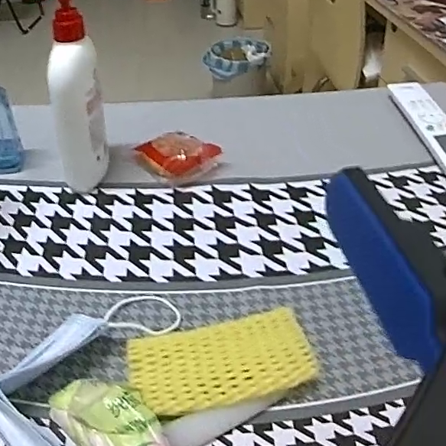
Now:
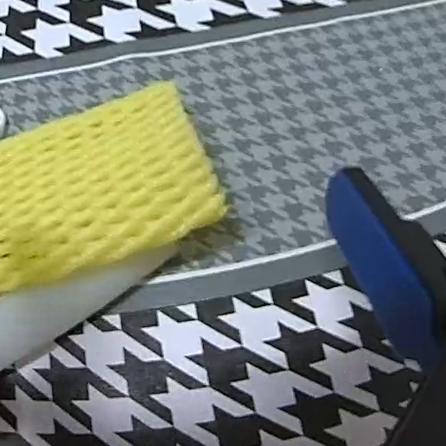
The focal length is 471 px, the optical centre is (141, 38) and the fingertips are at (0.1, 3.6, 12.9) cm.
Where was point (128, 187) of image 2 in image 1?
[271, 362]
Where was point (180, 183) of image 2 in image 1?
[299, 361]
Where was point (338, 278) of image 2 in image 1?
[366, 410]
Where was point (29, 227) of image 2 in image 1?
[216, 379]
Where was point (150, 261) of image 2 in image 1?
[273, 398]
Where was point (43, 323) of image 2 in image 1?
[215, 427]
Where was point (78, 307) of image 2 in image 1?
[233, 420]
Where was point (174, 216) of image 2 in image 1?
[294, 376]
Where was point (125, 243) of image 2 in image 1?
[268, 387]
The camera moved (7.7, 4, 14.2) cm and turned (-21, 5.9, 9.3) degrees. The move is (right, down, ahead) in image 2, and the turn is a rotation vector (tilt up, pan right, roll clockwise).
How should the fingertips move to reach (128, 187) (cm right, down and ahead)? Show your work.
Same point in image 1: (271, 362)
Lens distortion: too large to triangulate
Depth ≈ 13.5 cm
Right of the camera = (x − centre x) × depth / focal length = (128 − 141) × 13.5 / 471 = -0.4 cm
Down from the camera = (y − centre y) × depth / focal length = (187 − 38) × 13.5 / 471 = 4.3 cm
Offset = (right, down, depth) − fingertips = (-0.4, 4.3, 13.5) − (0.1, 3.6, 12.9) = (-0.5, 0.7, 0.6) cm
If I closed now, would that point be between the fingertips? yes
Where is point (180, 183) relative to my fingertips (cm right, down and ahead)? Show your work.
Same point in image 1: (299, 361)
Lens distortion: too large to triangulate
Depth ≈ 13.2 cm
Right of the camera = (x − centre x) × depth / focal length = (180 − 141) × 13.2 / 471 = 1.1 cm
Down from the camera = (y − centre y) × depth / focal length = (183 − 38) × 13.2 / 471 = 4.1 cm
Offset = (right, down, depth) − fingertips = (1.1, 4.1, 13.2) − (0.1, 3.6, 12.9) = (1.0, 0.5, 0.3) cm
If I closed now, would that point be between the fingertips? yes
